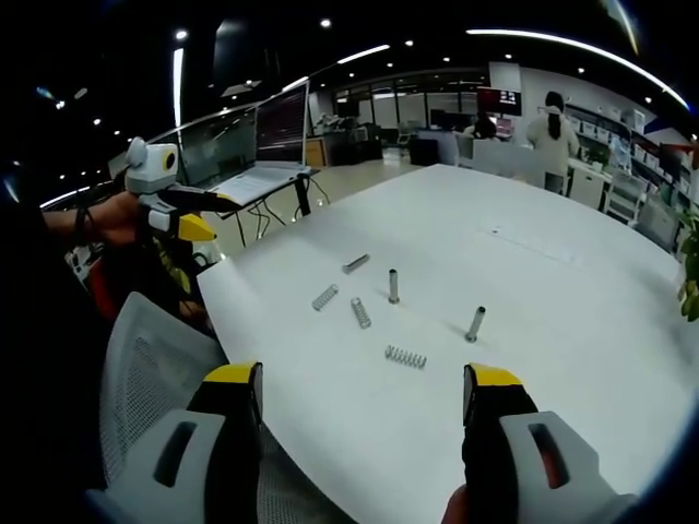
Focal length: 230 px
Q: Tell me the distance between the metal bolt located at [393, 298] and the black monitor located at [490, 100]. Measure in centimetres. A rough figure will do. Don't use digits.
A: three hundred forty-five centimetres
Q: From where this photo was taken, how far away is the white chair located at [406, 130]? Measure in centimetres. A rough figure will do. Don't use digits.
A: four hundred sixty-seven centimetres
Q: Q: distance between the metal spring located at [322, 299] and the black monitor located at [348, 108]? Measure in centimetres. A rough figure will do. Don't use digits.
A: five hundred eighty-five centimetres
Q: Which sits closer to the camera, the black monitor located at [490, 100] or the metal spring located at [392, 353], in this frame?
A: the metal spring
